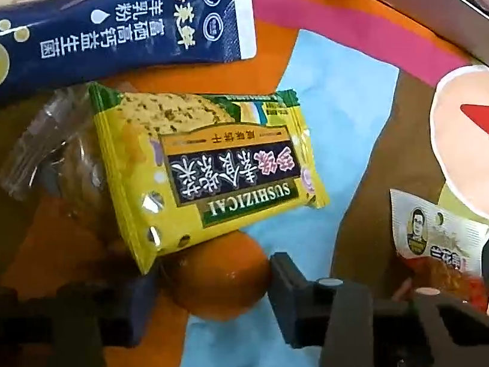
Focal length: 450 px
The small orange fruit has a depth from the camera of 14 cm.
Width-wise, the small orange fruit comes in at 3 cm.
